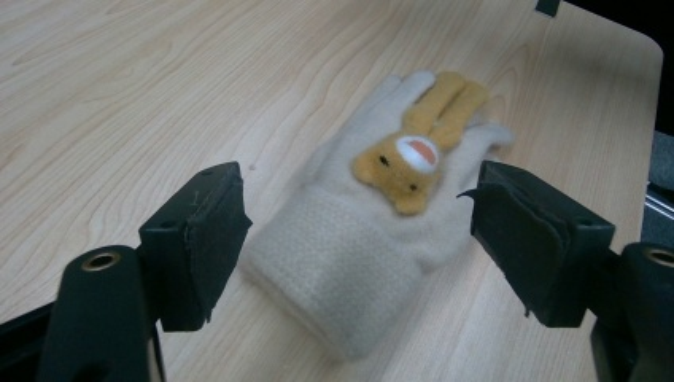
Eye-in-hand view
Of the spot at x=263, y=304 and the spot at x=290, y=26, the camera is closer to the spot at x=263, y=304.
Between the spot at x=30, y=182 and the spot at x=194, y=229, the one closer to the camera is the spot at x=194, y=229.
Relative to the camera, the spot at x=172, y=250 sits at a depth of 70 millimetres.
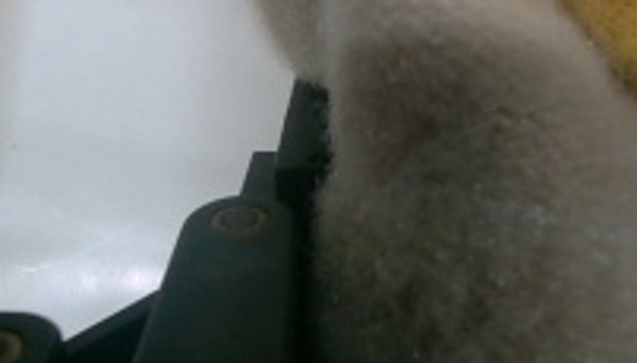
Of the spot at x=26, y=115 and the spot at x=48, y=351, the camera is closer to the spot at x=48, y=351.
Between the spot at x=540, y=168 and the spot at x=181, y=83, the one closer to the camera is the spot at x=540, y=168.
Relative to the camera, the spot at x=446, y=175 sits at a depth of 66 millimetres.
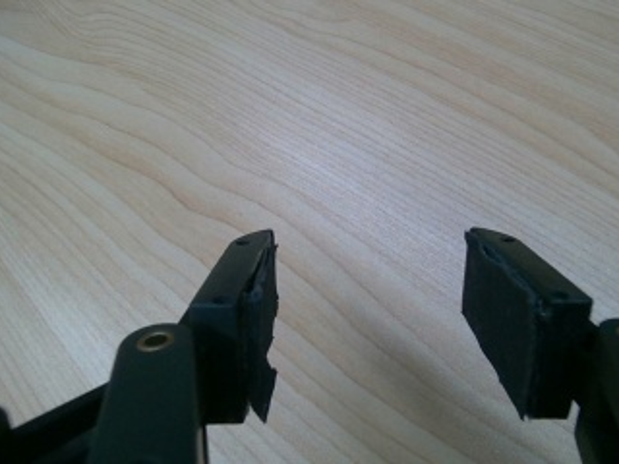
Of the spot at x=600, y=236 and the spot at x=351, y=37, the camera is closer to the spot at x=600, y=236.
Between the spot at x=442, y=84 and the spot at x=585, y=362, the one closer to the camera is the spot at x=585, y=362.
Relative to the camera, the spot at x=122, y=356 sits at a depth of 63 millimetres.
